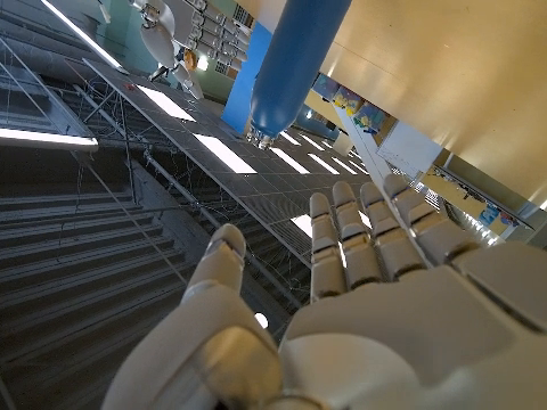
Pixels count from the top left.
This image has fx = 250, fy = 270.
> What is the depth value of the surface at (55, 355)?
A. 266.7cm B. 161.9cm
A
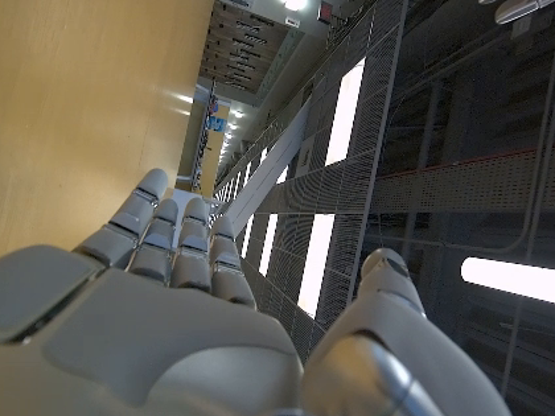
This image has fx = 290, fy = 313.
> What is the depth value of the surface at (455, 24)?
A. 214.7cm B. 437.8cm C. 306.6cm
C
